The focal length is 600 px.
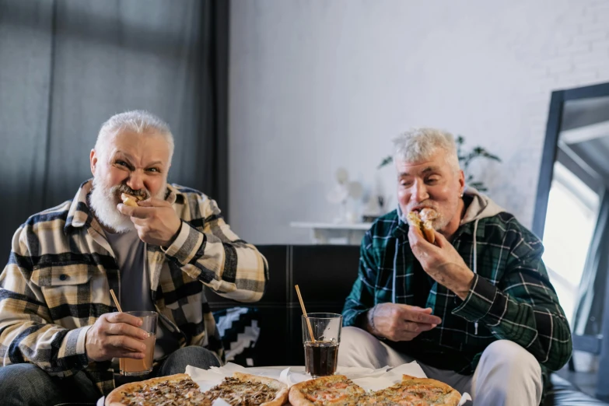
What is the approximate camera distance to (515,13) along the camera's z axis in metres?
3.91

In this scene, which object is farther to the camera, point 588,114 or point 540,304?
point 588,114

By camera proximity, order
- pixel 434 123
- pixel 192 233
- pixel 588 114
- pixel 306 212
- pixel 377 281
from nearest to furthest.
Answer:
pixel 192 233 → pixel 377 281 → pixel 588 114 → pixel 434 123 → pixel 306 212

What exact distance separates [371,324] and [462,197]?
0.54m

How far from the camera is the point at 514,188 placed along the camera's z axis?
3891 mm

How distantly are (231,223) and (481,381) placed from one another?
4.07m

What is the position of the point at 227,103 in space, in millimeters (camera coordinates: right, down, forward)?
(-701, -910, 5480)

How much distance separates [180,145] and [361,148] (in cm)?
149

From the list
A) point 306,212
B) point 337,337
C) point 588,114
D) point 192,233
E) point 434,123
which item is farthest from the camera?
point 306,212

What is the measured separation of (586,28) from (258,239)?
120 inches

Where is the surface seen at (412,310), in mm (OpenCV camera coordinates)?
(305, 304, 1696)

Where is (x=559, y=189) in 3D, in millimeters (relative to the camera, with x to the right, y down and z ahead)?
(1511, -81, 3566)

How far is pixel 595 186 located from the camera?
3.39 m

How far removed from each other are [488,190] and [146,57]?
8.99 ft

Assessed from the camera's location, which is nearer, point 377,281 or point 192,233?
point 192,233

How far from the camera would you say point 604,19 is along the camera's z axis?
138 inches

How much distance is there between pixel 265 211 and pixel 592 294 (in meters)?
2.81

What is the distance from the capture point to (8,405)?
1.47m

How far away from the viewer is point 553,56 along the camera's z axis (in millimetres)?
3748

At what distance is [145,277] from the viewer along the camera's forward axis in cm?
184

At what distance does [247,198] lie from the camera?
5410mm

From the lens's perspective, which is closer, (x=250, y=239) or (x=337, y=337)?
(x=337, y=337)

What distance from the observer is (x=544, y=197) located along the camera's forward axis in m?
3.63
